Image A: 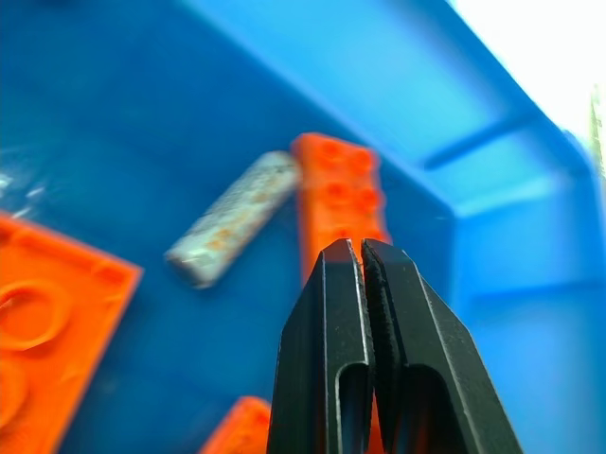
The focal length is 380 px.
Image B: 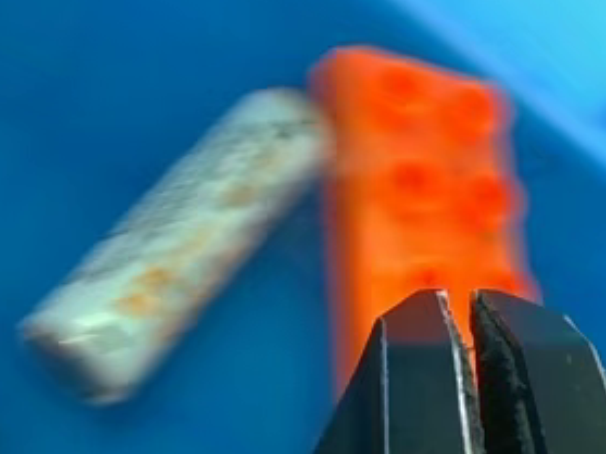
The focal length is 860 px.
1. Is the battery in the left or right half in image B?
left
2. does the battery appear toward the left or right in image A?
left
